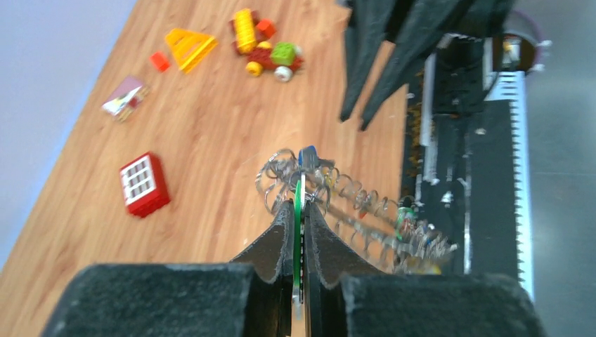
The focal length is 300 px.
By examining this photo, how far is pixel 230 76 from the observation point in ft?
1.941

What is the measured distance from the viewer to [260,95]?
551 millimetres

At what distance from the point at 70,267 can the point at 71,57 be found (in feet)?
1.505

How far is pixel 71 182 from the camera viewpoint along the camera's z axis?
1.986 feet

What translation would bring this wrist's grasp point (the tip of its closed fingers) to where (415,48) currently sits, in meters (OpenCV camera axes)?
(0.058, -0.079, 0.003)

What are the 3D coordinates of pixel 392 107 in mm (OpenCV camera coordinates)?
(137, -99, 468)

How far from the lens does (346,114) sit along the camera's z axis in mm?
163

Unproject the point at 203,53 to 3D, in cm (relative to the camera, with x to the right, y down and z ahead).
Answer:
(-20.9, -24.6, 63.2)

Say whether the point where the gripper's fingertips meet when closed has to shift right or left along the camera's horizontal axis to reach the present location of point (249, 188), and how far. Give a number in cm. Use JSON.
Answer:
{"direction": "left", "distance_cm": 8.5}

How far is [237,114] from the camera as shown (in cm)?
54.8

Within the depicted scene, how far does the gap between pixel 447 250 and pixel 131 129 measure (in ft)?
1.991

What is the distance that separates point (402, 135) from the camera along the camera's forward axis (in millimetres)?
448

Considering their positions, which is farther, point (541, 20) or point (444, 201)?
point (541, 20)

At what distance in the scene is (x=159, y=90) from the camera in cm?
63.5

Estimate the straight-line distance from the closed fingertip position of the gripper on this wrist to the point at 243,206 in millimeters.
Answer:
339

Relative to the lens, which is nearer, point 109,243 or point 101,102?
point 109,243

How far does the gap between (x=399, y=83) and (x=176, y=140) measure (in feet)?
1.619

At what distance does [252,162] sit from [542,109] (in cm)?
42.1

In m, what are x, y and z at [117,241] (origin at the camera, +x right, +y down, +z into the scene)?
(-0.318, 0.121, 0.516)

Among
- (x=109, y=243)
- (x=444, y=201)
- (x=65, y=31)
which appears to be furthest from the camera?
(x=65, y=31)

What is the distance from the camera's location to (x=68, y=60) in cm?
66.2

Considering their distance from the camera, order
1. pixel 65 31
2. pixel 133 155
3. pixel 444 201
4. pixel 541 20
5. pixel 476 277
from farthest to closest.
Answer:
pixel 65 31, pixel 133 155, pixel 541 20, pixel 444 201, pixel 476 277

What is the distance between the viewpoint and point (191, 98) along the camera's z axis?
0.598 meters

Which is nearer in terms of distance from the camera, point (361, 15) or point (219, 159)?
point (361, 15)

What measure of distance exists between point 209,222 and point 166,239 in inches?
3.18

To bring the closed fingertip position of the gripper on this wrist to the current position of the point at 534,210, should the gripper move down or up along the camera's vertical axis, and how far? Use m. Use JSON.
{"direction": "down", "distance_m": 0.029}

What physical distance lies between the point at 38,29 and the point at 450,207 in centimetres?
82.7
